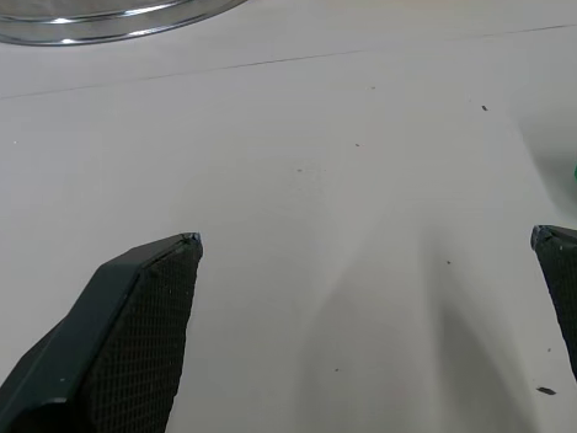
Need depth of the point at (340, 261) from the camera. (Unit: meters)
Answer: 0.147 meters
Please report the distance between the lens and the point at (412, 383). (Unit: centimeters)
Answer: 11.6 centimeters
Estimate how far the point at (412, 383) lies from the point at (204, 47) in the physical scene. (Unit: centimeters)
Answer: 22.6 centimeters
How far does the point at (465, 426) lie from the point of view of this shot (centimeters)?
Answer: 10.7 centimeters
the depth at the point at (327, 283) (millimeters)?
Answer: 141 millimeters
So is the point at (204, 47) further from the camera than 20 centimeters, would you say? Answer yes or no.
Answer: Yes
